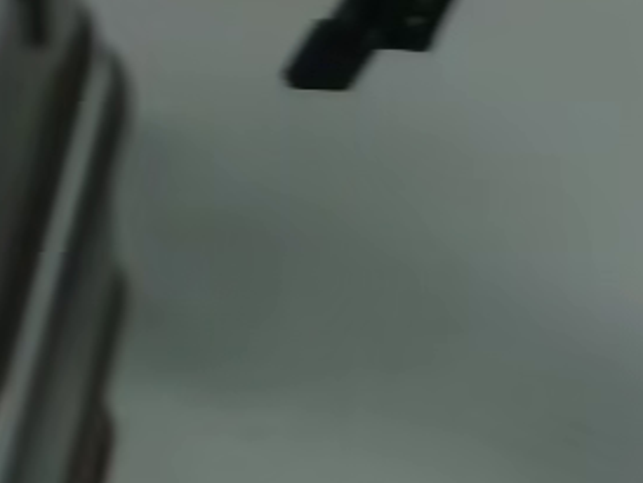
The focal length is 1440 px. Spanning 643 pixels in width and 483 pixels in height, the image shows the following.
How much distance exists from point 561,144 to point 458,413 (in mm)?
90

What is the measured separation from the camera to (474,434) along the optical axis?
419mm

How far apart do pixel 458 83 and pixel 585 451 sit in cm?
11.7

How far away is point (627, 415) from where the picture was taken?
0.427 meters

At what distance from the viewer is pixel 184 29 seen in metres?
0.442

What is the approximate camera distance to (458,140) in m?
0.447

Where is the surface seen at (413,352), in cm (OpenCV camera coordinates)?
(2.7, 3.2, 42.4)

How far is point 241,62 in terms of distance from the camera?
441 mm

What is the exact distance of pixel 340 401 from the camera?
0.415m

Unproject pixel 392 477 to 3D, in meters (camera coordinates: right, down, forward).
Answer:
(0.020, 0.067, 0.410)

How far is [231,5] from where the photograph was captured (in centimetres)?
44.6

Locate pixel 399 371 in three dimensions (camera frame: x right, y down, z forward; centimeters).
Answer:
(2.3, 3.8, 42.1)

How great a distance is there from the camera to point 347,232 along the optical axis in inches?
17.00

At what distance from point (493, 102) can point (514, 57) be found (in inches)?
0.64

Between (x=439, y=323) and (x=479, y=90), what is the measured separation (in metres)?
0.075

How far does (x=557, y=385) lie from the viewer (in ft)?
1.401
